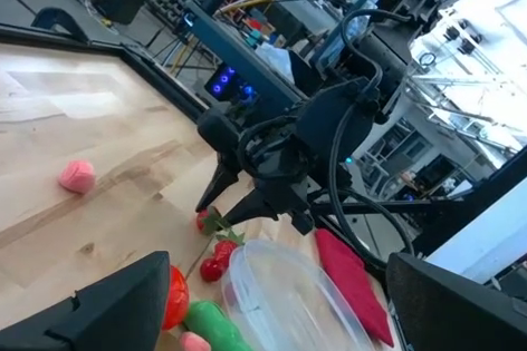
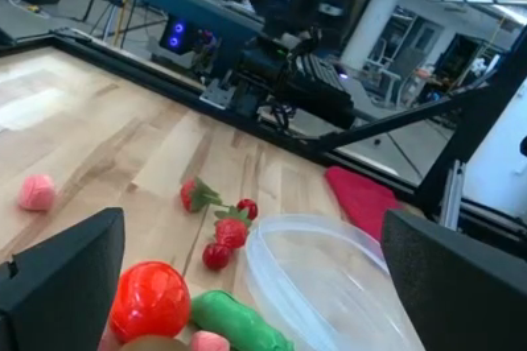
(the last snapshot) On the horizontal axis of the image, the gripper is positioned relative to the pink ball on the right.
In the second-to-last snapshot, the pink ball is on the left.
